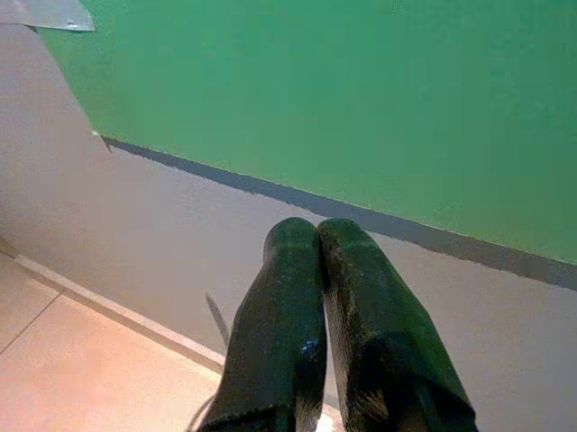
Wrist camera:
Work out how far pixel 213,77 is from the camera's viewpoint. I need it in millimeters.
Answer: In camera coordinates, pixel 213,77 has a depth of 245 mm.
Can you measure pixel 369,262 to pixel 235,342 (millimeters)?
Answer: The distance of pixel 369,262 from pixel 235,342 is about 30 mm.
How far is pixel 235,342 from me, looking through this camera (millimeters)?
Answer: From the lens, pixel 235,342 is about 61 mm away.
Distance from pixel 455,169 to pixel 203,80 (millimeters)?
Answer: The 3D distance between pixel 203,80 and pixel 455,169 comes to 173 mm.
Check if pixel 203,80 is closer to camera than pixel 455,169. Return a boolean.
Answer: false
Could you work out the distance between pixel 213,77 and pixel 412,304 (millimeters)?
Answer: The distance of pixel 213,77 from pixel 412,304 is about 222 mm.
Checking: how far is pixel 369,262 from my camera right now (millimeters)?
Answer: The distance from the camera to pixel 369,262 comes out to 73 mm.
